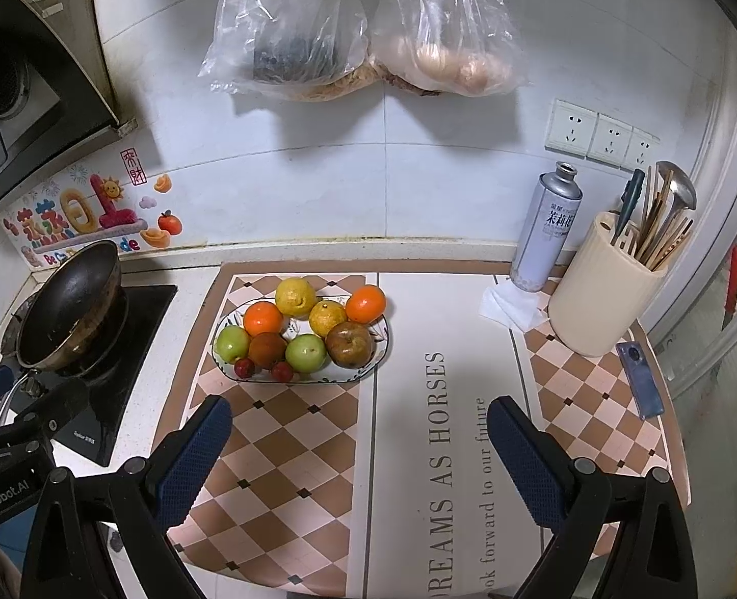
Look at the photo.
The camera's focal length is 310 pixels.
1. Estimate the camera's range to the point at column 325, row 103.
Approx. 15 inches
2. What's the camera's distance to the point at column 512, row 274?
Approx. 22 inches
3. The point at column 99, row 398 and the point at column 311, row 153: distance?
Approx. 23 inches
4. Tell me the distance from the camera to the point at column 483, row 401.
Approx. 16 inches
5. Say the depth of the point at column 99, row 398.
Approx. 16 inches
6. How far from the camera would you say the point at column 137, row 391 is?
Approx. 17 inches
